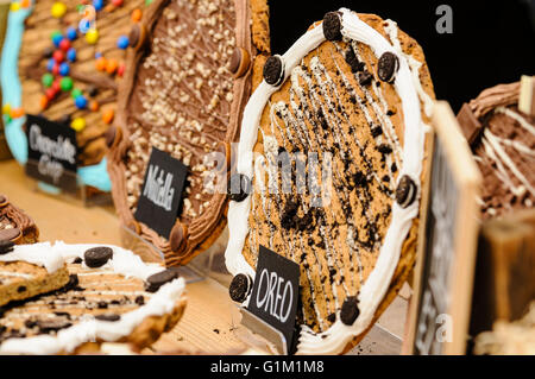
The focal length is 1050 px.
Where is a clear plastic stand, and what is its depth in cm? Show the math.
Pixel: (156, 254)
Endpoints: (120, 231), (202, 279)
Size in pixels = sqrt((202 - 120)^2 + (279 - 231)^2) = 95 px
Actual size ≈ 10.2 cm
Depth = focal length * actual size / size in pixels = 1050 * 10.2 / 95 = 112.7 cm
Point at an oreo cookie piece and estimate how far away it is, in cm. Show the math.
Pixel: (161, 279)
Endpoints: (145, 288), (177, 270)
Size in pixels = sqrt((177 - 145)^2 + (288 - 270)^2) = 37 px
Actual size ≈ 3.0 cm
Depth = focal length * actual size / size in pixels = 1050 * 3.0 / 37 = 85.1 cm
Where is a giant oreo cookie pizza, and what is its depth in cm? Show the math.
Pixel: (350, 168)
Endpoints: (312, 353), (354, 13)
Size in pixels = sqrt((354 - 312)^2 + (353 - 13)^2) = 343 px
Actual size ≈ 28.7 cm
Depth = focal length * actual size / size in pixels = 1050 * 28.7 / 343 = 87.9 cm
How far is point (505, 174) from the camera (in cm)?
75.2
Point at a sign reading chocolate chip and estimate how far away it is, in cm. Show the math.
Pixel: (51, 152)
Endpoints: (36, 115), (68, 191)
Size in pixels = sqrt((68 - 36)^2 + (191 - 115)^2) = 82 px
Actual size ≈ 10.2 cm
Depth = focal length * actual size / size in pixels = 1050 * 10.2 / 82 = 130.6 cm
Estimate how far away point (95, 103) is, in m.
1.27
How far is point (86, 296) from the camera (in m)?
0.87
